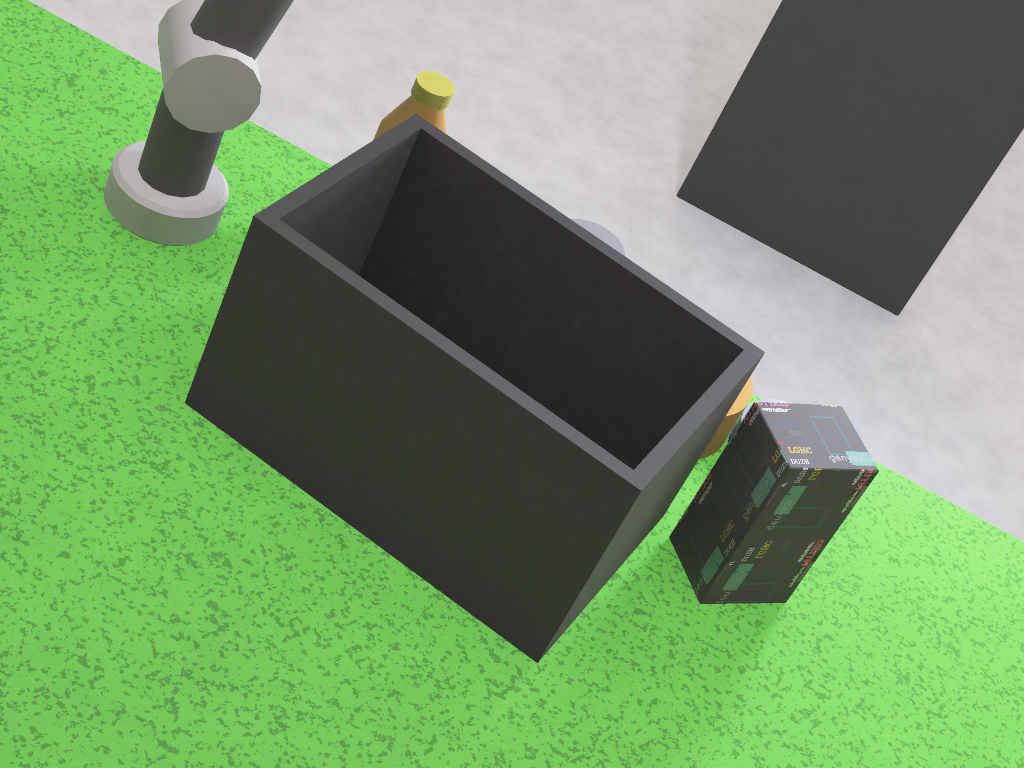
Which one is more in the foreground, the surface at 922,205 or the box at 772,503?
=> box at 772,503
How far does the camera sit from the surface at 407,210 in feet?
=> 4.6
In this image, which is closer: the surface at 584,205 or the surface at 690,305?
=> surface at 690,305
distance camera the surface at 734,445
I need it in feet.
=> 4.4
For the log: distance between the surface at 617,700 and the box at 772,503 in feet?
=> 0.6
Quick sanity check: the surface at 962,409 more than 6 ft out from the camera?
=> yes
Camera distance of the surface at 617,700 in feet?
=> 4.2
